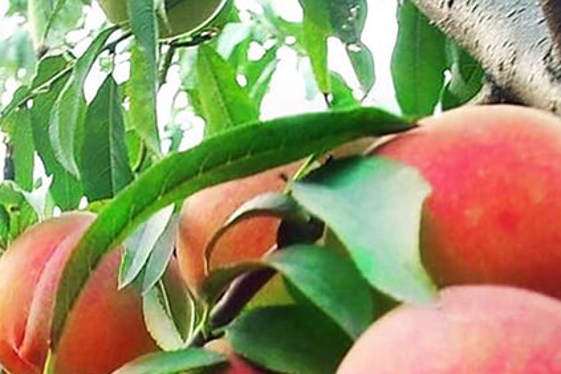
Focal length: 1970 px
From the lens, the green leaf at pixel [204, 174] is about 50.4 cm away.
